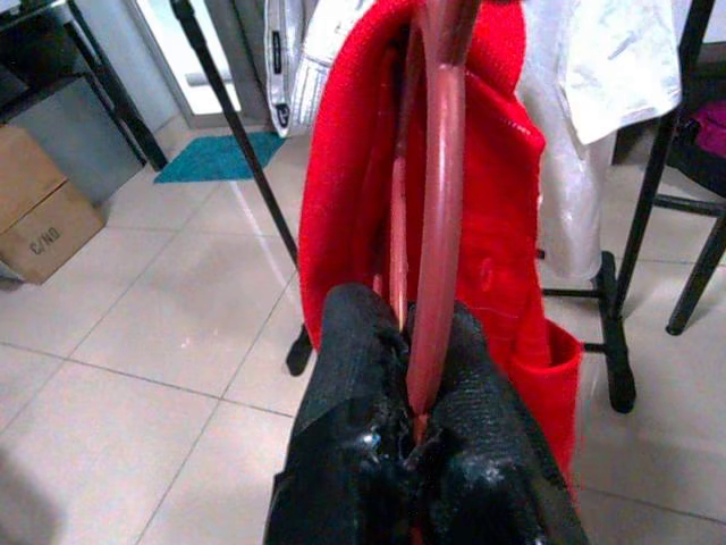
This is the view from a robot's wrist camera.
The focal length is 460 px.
* **sensor-to-point at [577, 159] distance:** 22 inches
* **estimated depth of the point at [118, 372]:** 46 inches
* **depth order the point at [174, 503] vs the point at [457, 374] - farther:** the point at [174, 503]
